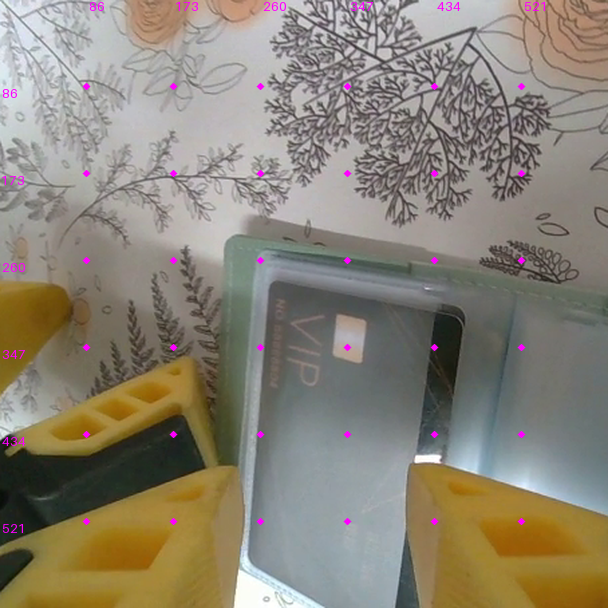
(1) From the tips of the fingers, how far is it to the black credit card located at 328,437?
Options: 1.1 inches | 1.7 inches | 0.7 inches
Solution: 1.7 inches
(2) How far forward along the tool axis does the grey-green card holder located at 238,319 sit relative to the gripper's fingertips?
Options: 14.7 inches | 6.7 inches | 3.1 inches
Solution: 3.1 inches
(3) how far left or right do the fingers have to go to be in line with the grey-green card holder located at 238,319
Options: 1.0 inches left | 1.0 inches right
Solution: 1.0 inches left
